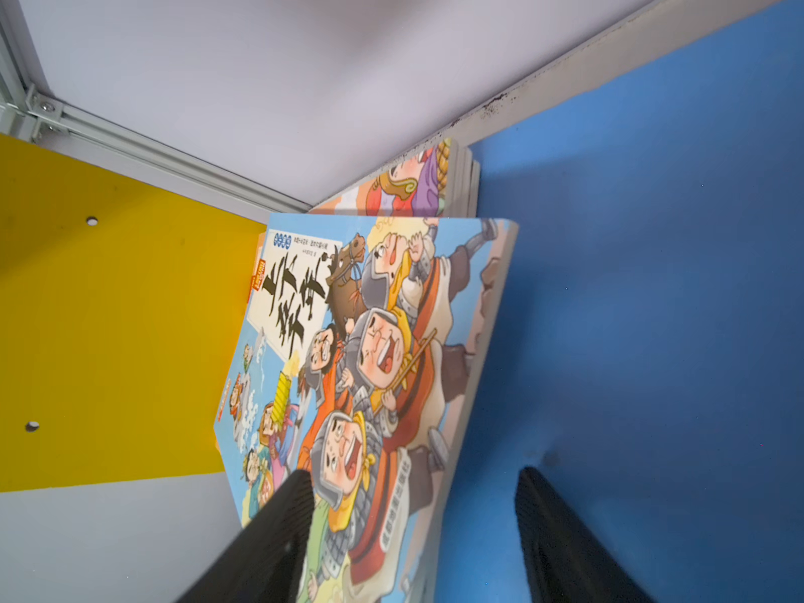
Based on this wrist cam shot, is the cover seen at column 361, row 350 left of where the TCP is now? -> yep
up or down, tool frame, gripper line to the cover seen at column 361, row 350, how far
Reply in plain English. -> Viewed through the wrist-mounted camera, the cover seen at column 361, row 350 is displaced vertically from the gripper's boresight by 0.012 meters up.
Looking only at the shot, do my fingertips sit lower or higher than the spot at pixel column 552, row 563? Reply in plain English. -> In the shot, the fingertips appear higher than the spot at pixel column 552, row 563.
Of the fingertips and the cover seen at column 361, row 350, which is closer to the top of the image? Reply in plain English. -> The cover seen at column 361, row 350 is nearer the top of the image than the fingertips.
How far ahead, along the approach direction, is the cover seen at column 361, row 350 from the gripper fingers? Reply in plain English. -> The axial distance from the jaws to the cover seen at column 361, row 350 is 0.046 meters.
